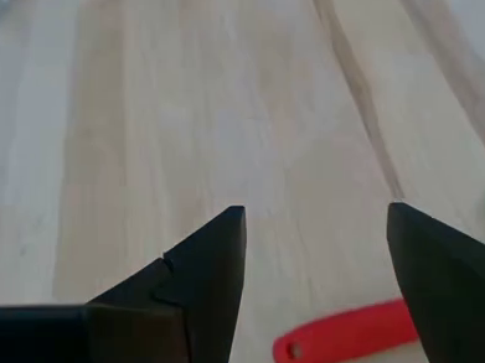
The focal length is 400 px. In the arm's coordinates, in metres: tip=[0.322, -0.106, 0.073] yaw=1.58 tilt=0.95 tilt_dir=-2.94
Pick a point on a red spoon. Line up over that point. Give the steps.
Red spoon: pixel (367, 330)
Going straight down, the gripper lands at: (345, 286)
Offset right in the image ≈ 0.007 m
Offset up in the image ≈ -0.018 m
Image right, in the arm's axes = (cos(yaw), sin(yaw)) = (cos(1.58), sin(1.58)) = (-0.009, 1.000)
Image up, in the arm's axes = (-sin(yaw), cos(yaw)) = (-1.000, -0.009)
Move = offset right * image right + offset up * image up = 0.007 * (-0.009, 1.000) + (-0.018) * (-1.000, -0.009) = (0.018, 0.007) m
New position = tip + move = (0.322, -0.106) + (0.018, 0.007) = (0.340, -0.099) m
Length of the move = sqrt(0.018^2 + 0.007^2) = 0.019 m
Lined up to begin with (within 0.02 m)? 0.019 < 0.02, so yes
